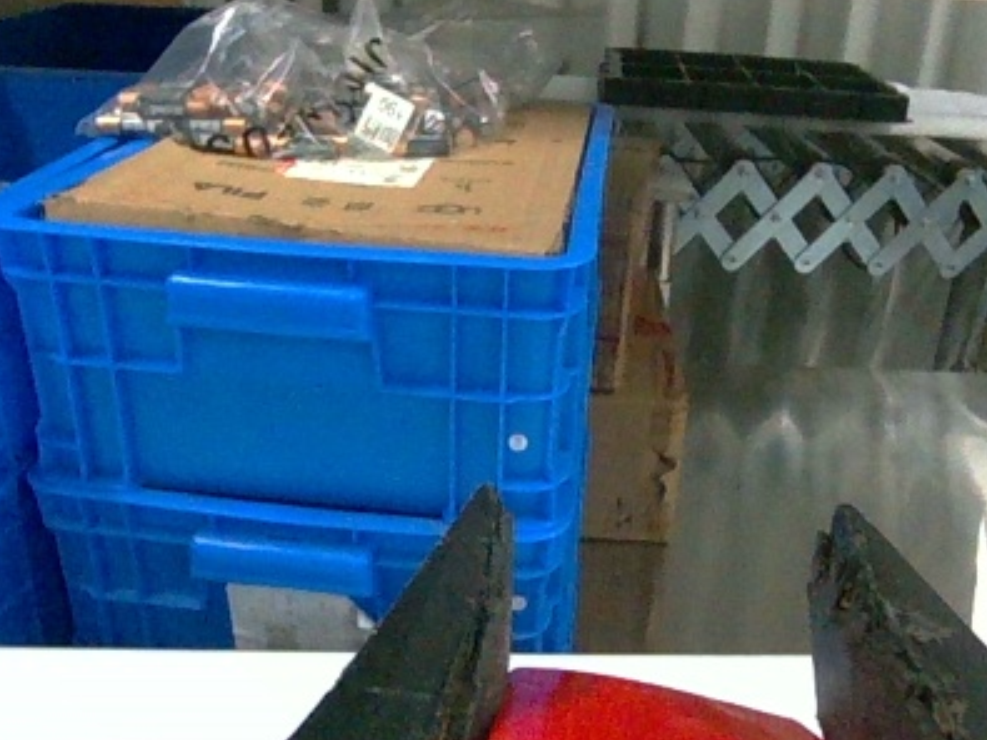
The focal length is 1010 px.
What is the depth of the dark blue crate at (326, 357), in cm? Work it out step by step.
Physical span ≈ 31.0 cm
Opposite edges: (40, 401), (594, 317)
Apparent span = √((594 - 40)² + (401 - 317)²) = 560 px
Depth = focal length × physical span / apparent span = 1010 × 31.0 / 560 = 55.9 cm
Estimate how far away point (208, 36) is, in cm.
71.0
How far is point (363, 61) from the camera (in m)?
0.72
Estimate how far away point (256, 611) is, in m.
0.60
